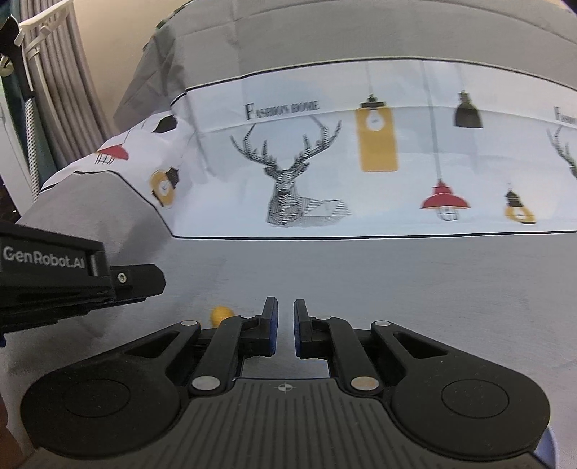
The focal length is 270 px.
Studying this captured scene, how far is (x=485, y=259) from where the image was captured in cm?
27.2

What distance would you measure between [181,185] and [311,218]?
23.2 cm

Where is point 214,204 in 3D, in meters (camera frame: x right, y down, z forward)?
(-0.124, -0.067, 0.456)

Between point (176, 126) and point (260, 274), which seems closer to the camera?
point (260, 274)

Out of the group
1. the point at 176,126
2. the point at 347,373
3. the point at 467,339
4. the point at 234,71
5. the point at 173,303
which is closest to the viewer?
the point at 347,373

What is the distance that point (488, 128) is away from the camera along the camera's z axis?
33.0 centimetres

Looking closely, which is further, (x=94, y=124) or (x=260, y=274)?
(x=94, y=124)

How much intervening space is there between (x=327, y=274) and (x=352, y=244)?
59mm

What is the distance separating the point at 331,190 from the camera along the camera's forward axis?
16.30 inches

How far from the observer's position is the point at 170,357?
6.7cm

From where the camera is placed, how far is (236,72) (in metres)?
0.407

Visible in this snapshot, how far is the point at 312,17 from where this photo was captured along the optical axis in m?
0.342

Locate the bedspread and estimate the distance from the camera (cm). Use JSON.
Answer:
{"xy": [360, 274], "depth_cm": 30.4}

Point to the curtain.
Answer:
[61,90]

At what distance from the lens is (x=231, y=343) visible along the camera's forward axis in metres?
0.079

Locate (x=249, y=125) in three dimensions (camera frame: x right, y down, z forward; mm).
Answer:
(-65, -205, 441)

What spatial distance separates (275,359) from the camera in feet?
0.790

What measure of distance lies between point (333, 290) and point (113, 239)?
27.7 centimetres

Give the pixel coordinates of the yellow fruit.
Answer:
(221,315)

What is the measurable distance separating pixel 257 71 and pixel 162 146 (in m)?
0.210
